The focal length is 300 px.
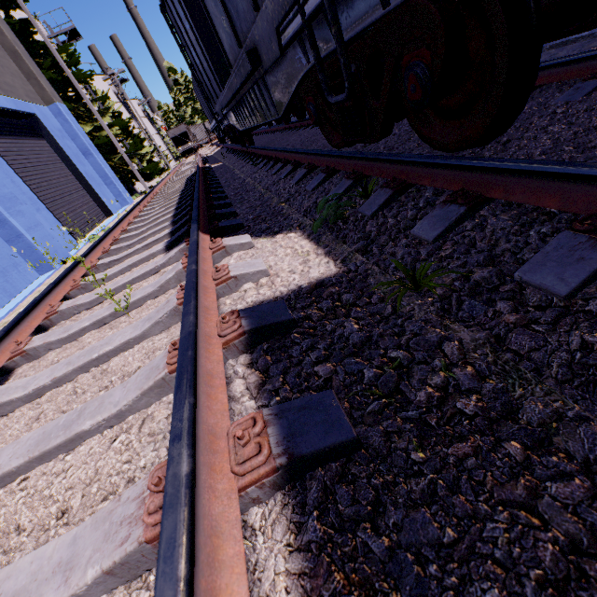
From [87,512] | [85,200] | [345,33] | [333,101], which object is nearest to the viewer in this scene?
[87,512]

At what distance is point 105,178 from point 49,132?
3054mm

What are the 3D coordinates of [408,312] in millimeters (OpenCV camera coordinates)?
(567, 75, 1543)

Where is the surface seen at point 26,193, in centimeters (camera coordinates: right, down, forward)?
(-818, -316, 898)

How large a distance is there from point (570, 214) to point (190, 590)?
2.01 meters

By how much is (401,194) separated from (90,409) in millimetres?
2627

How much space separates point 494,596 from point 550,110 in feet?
11.5

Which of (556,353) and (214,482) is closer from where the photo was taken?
(214,482)

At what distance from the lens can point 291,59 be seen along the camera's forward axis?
10.7ft

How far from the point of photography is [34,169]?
1068cm

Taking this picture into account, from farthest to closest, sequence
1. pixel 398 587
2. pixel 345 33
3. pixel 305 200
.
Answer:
1. pixel 305 200
2. pixel 345 33
3. pixel 398 587

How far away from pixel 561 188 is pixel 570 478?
1.31 meters

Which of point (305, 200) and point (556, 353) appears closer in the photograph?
point (556, 353)

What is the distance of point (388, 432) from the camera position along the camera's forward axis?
40.6 inches

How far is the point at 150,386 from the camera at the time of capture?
5.10ft

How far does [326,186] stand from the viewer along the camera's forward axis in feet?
12.1

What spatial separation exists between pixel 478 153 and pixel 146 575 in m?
3.23

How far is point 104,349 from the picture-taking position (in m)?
2.23

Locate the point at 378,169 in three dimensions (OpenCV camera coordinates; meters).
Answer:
(0.78, -1.26, 2.90)

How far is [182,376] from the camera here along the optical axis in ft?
3.76

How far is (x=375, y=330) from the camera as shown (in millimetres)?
1478

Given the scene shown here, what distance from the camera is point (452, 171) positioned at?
2035 mm

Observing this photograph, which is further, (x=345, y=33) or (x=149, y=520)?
(x=345, y=33)
